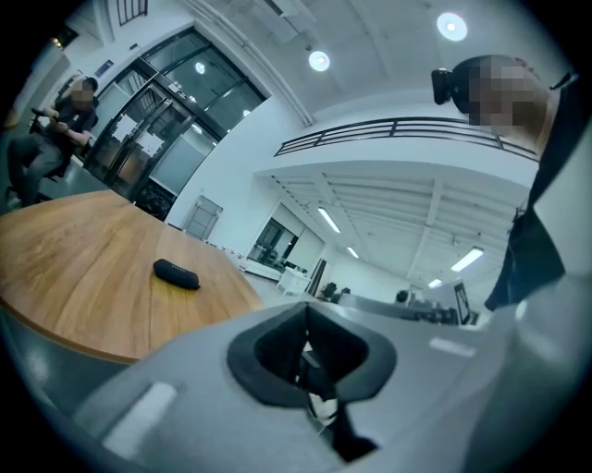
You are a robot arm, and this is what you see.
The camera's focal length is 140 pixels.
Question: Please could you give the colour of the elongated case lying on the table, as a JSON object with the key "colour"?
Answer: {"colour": "black"}

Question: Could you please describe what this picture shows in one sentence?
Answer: A fisheye view of a large indoor space with a wooden table holding a dark elongated case, a person seated at the left, another person close by at the right, and a railed upper level behind.

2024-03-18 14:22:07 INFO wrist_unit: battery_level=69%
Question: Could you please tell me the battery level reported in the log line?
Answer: 69%

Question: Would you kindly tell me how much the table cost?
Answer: Sorry, the photo can't tell me that.

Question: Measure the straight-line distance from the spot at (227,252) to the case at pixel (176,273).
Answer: 3.29 metres

